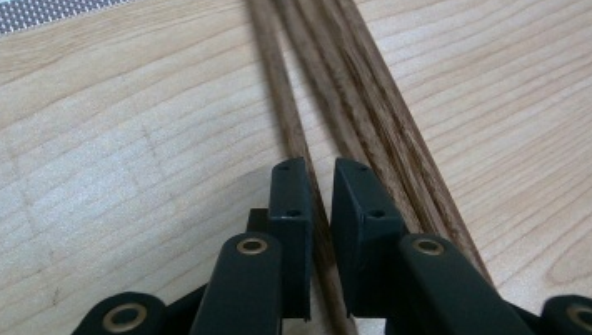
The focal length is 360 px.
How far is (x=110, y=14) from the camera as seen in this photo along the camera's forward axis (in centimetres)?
12.4

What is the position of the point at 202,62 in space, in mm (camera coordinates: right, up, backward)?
(-32, 36, -123)

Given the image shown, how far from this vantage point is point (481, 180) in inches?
5.00

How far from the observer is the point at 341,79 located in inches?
4.94

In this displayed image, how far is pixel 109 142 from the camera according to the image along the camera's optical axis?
0.359 ft

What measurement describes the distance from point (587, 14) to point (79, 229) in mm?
216

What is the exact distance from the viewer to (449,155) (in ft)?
0.42

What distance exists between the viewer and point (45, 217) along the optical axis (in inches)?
3.92

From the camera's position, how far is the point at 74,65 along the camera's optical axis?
0.12 metres

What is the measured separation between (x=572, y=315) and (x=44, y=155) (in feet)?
0.43

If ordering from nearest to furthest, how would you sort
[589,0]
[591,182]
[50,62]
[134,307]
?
1. [134,307]
2. [50,62]
3. [591,182]
4. [589,0]

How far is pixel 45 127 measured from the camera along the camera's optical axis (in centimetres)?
10.8

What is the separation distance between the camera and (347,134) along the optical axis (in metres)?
0.12

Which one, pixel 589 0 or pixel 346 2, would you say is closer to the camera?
pixel 346 2

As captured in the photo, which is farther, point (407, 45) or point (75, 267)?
point (407, 45)

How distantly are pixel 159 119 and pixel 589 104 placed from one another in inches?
6.42

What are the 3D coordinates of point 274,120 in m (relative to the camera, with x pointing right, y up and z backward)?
(-0.007, 0.015, -0.121)

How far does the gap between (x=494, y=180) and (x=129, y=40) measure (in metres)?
0.14

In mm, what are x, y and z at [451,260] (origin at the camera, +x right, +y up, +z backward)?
(28, -17, -67)

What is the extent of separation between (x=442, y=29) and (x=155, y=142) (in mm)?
117

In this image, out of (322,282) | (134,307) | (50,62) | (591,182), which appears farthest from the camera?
(591,182)

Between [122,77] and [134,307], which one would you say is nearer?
[134,307]

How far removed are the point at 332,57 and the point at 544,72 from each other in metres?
0.09
